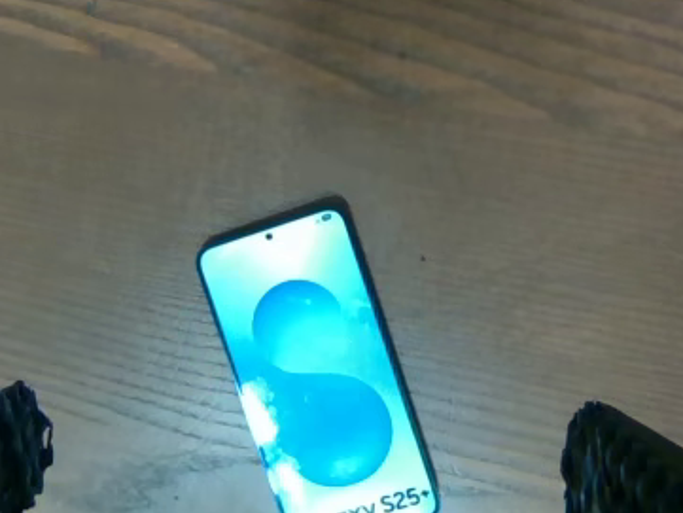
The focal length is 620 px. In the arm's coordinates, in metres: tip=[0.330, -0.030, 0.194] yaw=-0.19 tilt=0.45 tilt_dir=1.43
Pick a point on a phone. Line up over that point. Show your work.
Phone: pixel (292, 296)
Spot straight below the gripper: (310, 289)
Gap right in the image ≈ -0.009 m
Gap up in the image ≈ -0.003 m
Image right, in the arm's axes = (cos(yaw), sin(yaw)) = (cos(-0.19), sin(-0.19)) = (0.982, -0.189)
Image up, in the arm's axes = (-sin(yaw), cos(yaw)) = (0.189, 0.982)
Move = gap right · image right + gap up · image up = -0.009 · (0.982, -0.189) + (-0.003) · (0.189, 0.982) = (-0.009, -0.001) m
Target = tip + move = (0.330, -0.030) + (-0.009, -0.001) = (0.321, -0.031) m
Length of the move = √((-0.009)² + (-0.001)²) = 0.009 m
Lined up before the move (within 0.02 m)? 0.009 < 0.02, so yes
